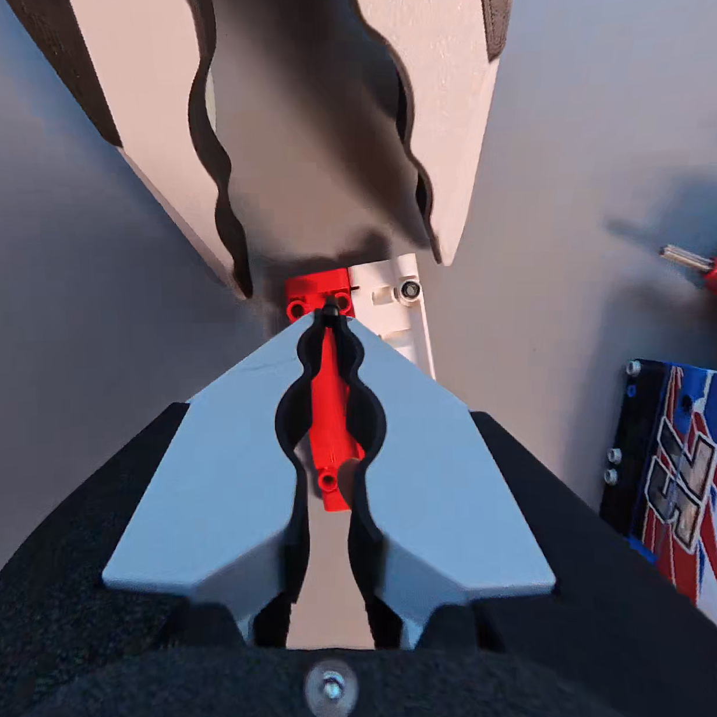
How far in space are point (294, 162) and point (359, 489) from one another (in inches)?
5.19

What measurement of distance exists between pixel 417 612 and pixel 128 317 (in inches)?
6.08

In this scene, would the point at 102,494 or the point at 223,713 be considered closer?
the point at 223,713

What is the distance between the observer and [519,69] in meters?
0.16

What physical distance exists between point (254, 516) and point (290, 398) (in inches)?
1.20

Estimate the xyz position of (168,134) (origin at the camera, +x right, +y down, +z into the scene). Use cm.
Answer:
(-4.8, -5.6, 11.5)

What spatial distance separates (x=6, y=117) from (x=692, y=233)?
25.1 centimetres

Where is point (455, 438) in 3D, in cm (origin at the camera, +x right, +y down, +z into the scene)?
(1.8, 1.5, 8.9)

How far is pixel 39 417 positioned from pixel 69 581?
0.15 meters

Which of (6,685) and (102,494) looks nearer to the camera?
(6,685)

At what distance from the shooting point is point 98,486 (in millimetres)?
75

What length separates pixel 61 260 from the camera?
0.17 m

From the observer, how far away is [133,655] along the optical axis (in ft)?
0.18

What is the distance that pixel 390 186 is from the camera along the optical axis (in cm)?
16.9

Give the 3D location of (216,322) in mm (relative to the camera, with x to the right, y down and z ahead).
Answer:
(-55, -14, 177)

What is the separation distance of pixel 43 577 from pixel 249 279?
11.5 centimetres

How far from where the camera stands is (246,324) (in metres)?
0.18

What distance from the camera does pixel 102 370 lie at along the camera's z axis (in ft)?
0.59

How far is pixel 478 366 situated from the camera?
17.6 cm

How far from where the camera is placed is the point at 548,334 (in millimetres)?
174
